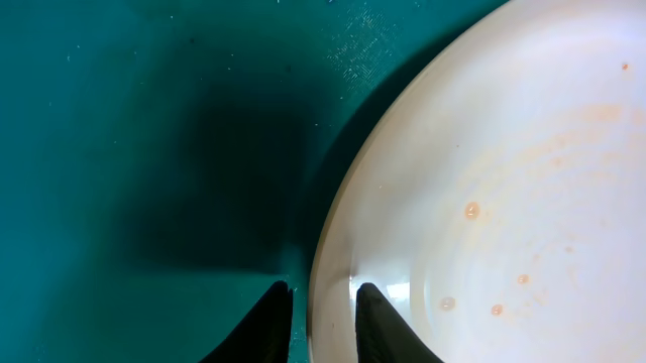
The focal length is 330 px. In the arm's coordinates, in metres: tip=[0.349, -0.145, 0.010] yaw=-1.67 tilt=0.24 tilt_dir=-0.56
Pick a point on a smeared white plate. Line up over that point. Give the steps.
Smeared white plate: at (505, 182)
Going straight down, the gripper lands at: (318, 281)
Offset right in the image ≈ 0.063 m
Offset up in the image ≈ 0.030 m
Image right, in the arm's axes = (cos(yaw), sin(yaw)) = (cos(-1.67), sin(-1.67)) = (-0.099, -0.995)
Image up, in the arm's axes = (-sin(yaw), cos(yaw)) = (0.995, -0.099)
Move = offset right × image right + offset up × image up = 0.063 × (-0.099, -0.995) + 0.030 × (0.995, -0.099) = (0.024, -0.066) m
Goal = tip + move = (0.349, -0.145) + (0.024, -0.066) = (0.373, -0.211) m
Length of the move = √(0.024² + (-0.066)²) = 0.070 m
Lined up already (within 0.02 m)? 0.070 ≥ 0.02, so no
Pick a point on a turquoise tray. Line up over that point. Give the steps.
Turquoise tray: at (120, 151)
Going straight down, the gripper lands at: (318, 281)
Offset right in the image ≈ -0.055 m
Offset up in the image ≈ 0.041 m
Image right, in the arm's axes = (cos(yaw), sin(yaw)) = (cos(-1.67), sin(-1.67)) = (-0.099, -0.995)
Image up, in the arm's axes = (-sin(yaw), cos(yaw)) = (0.995, -0.099)
Move = offset right × image right + offset up × image up = -0.055 × (-0.099, -0.995) + 0.041 × (0.995, -0.099) = (0.046, 0.051) m
Goal = tip + move = (0.349, -0.145) + (0.046, 0.051) = (0.395, -0.094) m
Length of the move = √(0.046² + 0.051²) = 0.069 m
Lined up already (within 0.02 m)? 0.069 ≥ 0.02, so no
